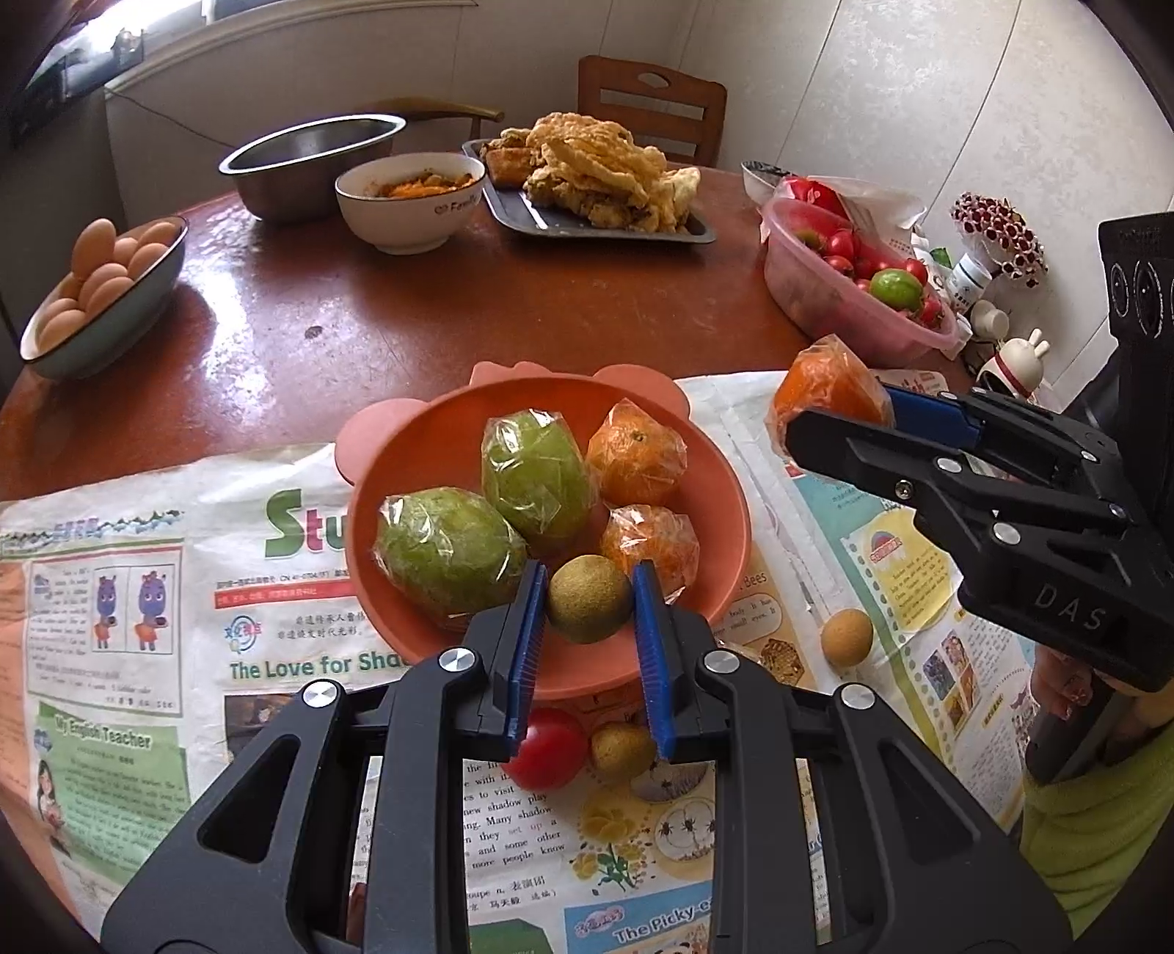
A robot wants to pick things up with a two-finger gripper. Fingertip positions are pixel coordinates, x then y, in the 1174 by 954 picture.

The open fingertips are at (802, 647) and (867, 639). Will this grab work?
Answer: Yes

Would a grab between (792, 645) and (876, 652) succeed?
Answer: Yes

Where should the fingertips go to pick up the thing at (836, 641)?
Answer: [[780, 650], [882, 633]]

